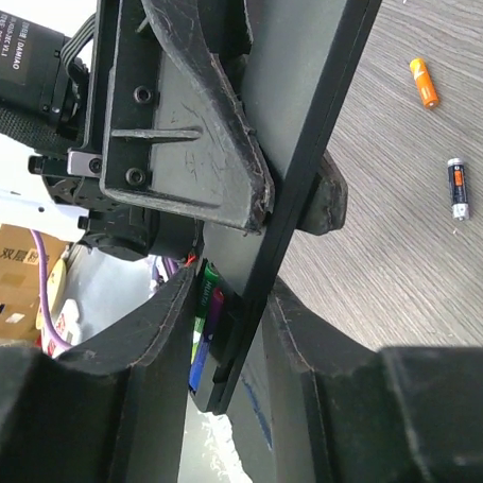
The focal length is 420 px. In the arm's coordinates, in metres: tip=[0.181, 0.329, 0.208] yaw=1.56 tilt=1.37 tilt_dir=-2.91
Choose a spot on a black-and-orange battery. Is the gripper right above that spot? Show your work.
Black-and-orange battery: pixel (454, 165)
Spot straight below the gripper: (461, 329)
Offset right in the picture ~ 0.021 m
Offset up in the picture ~ 0.105 m
Picture right, in the arm's axes = (cos(yaw), sin(yaw)) = (cos(1.56), sin(1.56)) = (0.011, 1.000)
Picture up, in the arm's axes = (-sin(yaw), cos(yaw)) = (-1.000, 0.011)
Move = offset right * picture right + offset up * picture up = 0.021 * (0.011, 1.000) + 0.105 * (-1.000, 0.011) = (-0.105, 0.022) m
Goal = tip + move = (0.181, 0.329) + (-0.105, 0.022) = (0.076, 0.351) m
Distance to move = sqrt((-0.105)**2 + 0.022**2) = 0.107 m
Lined up (within 0.02 m)? 0.107 >= 0.02, so no
